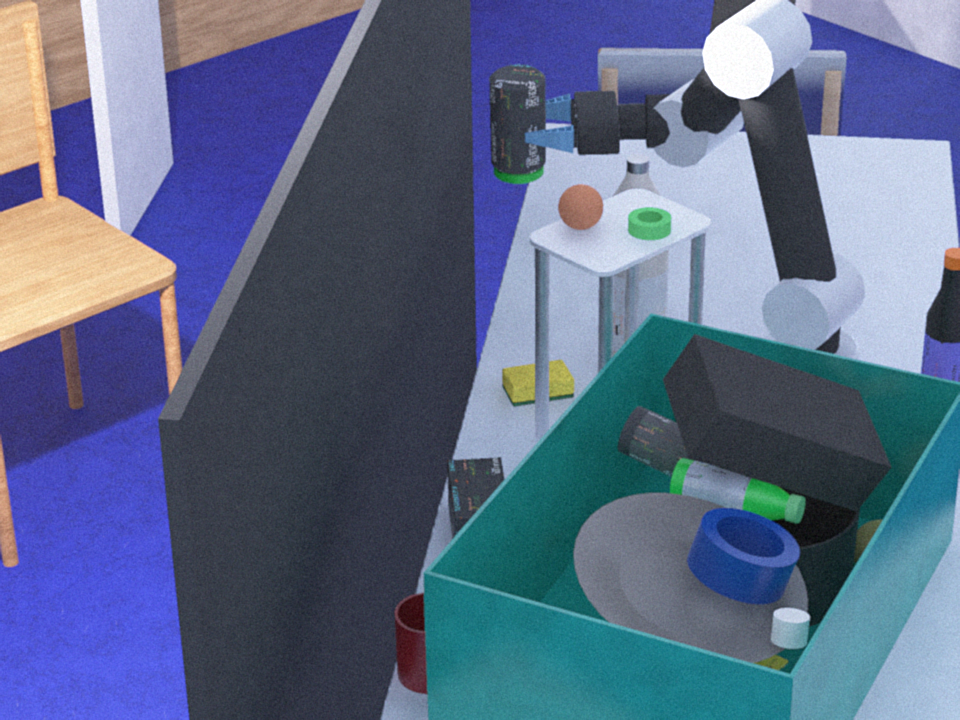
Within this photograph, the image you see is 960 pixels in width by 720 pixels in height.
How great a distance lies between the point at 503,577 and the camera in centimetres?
250.0

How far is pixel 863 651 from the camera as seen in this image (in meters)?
2.41

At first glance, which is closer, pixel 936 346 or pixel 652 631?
pixel 652 631

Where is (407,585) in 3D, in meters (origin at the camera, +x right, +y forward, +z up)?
(-0.110, 3.398, -0.341)

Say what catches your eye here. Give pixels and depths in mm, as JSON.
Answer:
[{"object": "box", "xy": [775, 423], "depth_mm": 2459}, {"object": "jar", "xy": [516, 119], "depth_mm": 3130}]

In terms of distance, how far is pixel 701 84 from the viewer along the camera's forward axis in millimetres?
3018

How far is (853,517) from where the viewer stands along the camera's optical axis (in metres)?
2.61

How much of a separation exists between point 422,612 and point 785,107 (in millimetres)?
851

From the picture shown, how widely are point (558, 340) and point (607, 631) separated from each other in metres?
0.97

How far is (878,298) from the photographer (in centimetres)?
324.3

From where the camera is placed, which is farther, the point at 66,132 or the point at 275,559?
the point at 66,132

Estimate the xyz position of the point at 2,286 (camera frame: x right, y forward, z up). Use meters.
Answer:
(-0.841, 3.963, 0.129)

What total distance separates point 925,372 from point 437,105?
89.8 centimetres

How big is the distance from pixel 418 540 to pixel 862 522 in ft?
3.04

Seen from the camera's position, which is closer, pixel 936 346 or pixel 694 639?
pixel 694 639

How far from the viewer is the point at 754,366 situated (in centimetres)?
253.6

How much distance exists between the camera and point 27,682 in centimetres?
373.7

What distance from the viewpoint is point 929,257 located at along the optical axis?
3.35 meters
